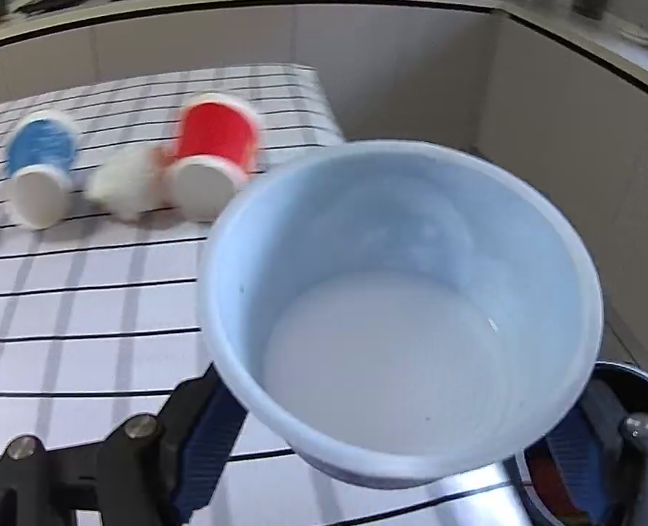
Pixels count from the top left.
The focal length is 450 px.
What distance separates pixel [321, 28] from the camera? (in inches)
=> 58.3 inches or so.
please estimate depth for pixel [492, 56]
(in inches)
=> Roughly 65.1 inches from the viewpoint.
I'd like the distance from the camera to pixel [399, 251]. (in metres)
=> I'd say 0.126 metres.
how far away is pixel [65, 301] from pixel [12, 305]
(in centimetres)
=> approx 4.4 centimetres
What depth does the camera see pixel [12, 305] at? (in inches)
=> I'd estimate 9.4 inches.
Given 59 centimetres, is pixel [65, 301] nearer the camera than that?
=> yes
